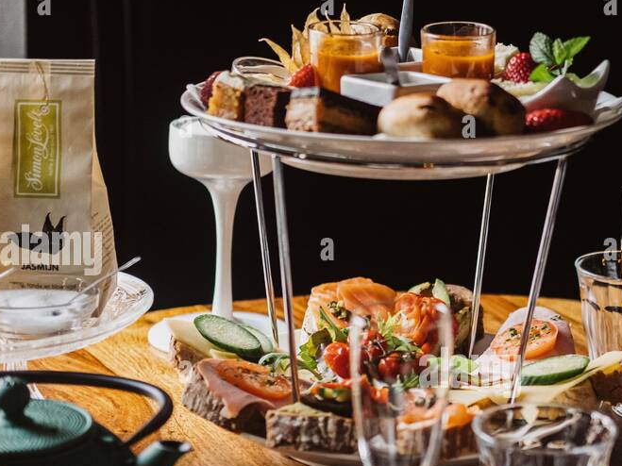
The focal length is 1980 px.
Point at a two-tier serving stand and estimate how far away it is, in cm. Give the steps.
Position in the image: (401, 166)
Edges: (254, 189), (563, 177)
Size in the image = √((563 - 254)² + (189 - 177)²) = 309 px
Physical size ≈ 17.9 cm
Depth = focal length · physical size / size in the image = 1980 · 17.9 / 309 = 114.7 cm
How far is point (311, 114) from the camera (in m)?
1.14
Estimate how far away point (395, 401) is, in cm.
110.9
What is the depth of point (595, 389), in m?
1.32
